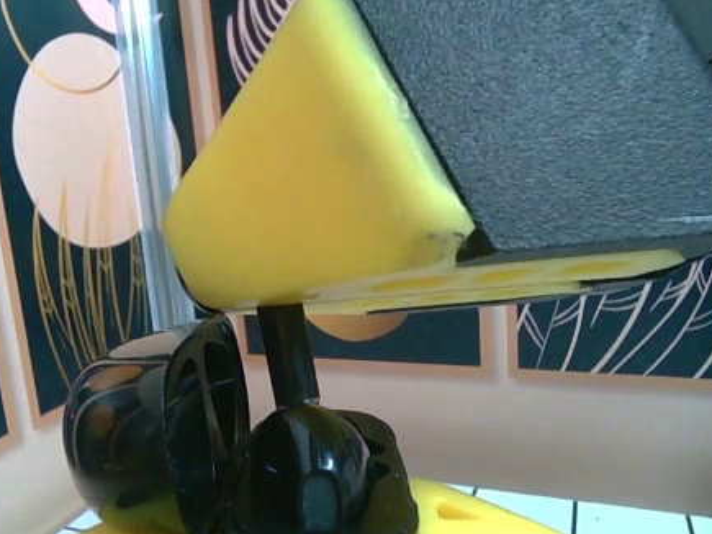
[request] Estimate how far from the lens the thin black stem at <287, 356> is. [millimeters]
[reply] 86 millimeters
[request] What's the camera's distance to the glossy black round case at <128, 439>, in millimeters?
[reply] 66 millimeters
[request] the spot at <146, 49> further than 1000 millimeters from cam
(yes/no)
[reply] no
